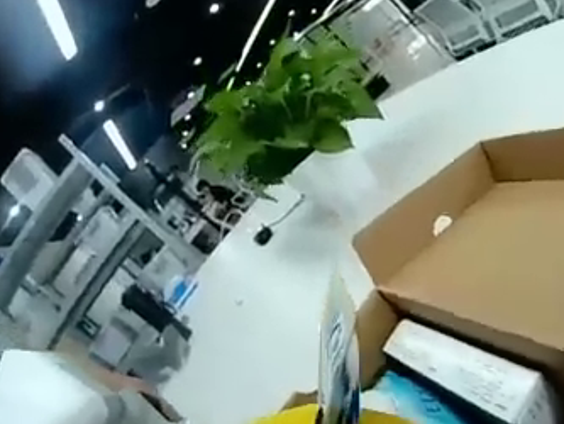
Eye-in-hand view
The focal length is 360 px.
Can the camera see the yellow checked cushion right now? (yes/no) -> No
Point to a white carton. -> <470, 380>
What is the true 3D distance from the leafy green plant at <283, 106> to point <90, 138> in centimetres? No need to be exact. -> About 362 cm
